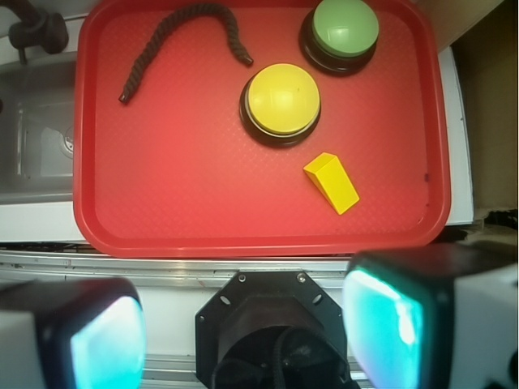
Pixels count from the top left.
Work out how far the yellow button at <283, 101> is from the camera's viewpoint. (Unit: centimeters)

Depth: 25.9 cm.

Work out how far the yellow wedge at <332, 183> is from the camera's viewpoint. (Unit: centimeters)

Depth: 27.8 cm.

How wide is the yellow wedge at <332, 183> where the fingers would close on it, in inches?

I'd put it at 1.3 in.

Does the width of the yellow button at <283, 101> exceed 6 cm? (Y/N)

Y

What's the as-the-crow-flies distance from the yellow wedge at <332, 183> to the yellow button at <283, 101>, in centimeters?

Around 9.7 cm, point to point.

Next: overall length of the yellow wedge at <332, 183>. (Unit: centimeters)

It measures roughly 6.5 cm.

